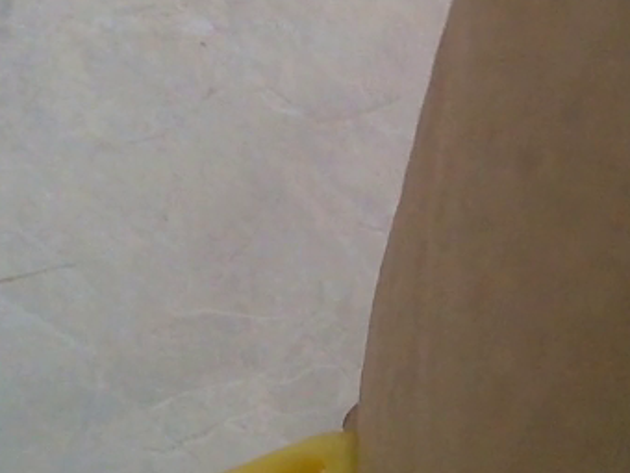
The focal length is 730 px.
* **camera range to the spot at (x=110, y=407) (cm):** 15.4
* **range the spot at (x=97, y=386) to the spot at (x=365, y=97) (cm):** 13.9
* **more remote of the spot at (x=365, y=97) and the spot at (x=245, y=190):** spot at (x=365, y=97)
* **estimated depth of the spot at (x=97, y=386) (cm):** 15.4
* **the spot at (x=49, y=251) depth from viewpoint (cm):** 16.3
* **the spot at (x=180, y=306) depth from viewpoint (cm):** 17.3
* **the spot at (x=128, y=318) depth estimate (cm):** 16.5
* **the spot at (x=180, y=306) ↔ the spot at (x=128, y=318) distance (cm):** 1.3
